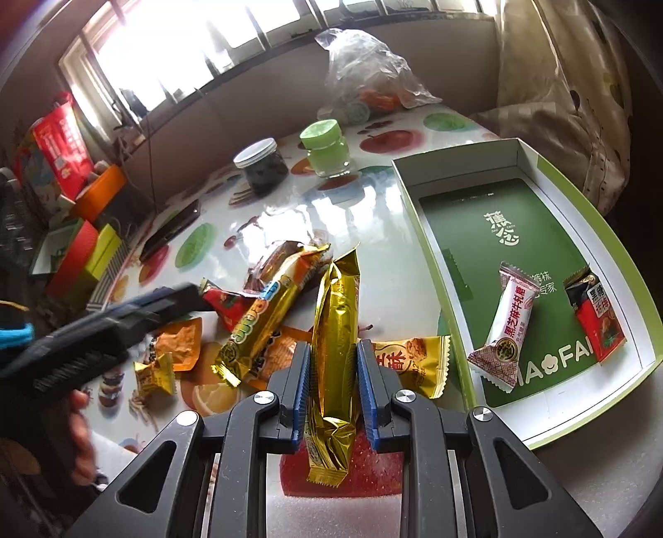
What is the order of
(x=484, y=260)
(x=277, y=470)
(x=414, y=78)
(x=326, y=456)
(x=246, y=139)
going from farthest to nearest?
(x=246, y=139)
(x=414, y=78)
(x=484, y=260)
(x=277, y=470)
(x=326, y=456)

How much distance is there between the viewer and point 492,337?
4.58 inches

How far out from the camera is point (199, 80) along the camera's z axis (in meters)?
0.420

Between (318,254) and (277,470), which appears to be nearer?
(277,470)

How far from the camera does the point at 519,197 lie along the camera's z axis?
0.589 ft

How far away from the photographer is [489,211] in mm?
185

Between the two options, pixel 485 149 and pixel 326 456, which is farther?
pixel 485 149

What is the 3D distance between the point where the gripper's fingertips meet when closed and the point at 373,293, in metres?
0.069

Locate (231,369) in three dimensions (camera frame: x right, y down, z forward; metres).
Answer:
(-0.069, 0.061, 0.161)

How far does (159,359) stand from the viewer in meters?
0.191

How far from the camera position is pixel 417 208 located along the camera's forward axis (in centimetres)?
21.7

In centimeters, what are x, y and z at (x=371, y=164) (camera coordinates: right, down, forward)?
(5.3, -15.1, 30.1)

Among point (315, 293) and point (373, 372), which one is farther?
point (315, 293)

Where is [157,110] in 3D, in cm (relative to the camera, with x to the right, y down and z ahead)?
(-46.4, -45.9, 44.7)

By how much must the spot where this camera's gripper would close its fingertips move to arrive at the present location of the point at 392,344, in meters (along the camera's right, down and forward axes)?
(0.033, -0.001, 0.008)

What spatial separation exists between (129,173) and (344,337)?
80.4cm

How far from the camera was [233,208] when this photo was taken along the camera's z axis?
0.364 meters

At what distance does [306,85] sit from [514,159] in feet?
1.569

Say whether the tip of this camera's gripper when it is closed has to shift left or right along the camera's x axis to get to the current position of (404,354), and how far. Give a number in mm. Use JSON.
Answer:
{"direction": "right", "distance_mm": 39}

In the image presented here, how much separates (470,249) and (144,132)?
79.6 centimetres

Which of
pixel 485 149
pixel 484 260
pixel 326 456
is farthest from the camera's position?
pixel 485 149

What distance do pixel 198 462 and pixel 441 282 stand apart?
0.139 metres

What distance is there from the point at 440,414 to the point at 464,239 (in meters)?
0.150

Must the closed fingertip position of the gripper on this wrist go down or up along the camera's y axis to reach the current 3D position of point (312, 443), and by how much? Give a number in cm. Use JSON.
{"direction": "down", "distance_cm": 3.1}

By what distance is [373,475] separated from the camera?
0.112 m

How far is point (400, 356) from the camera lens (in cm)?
13.1

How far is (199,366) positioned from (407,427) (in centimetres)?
19.7
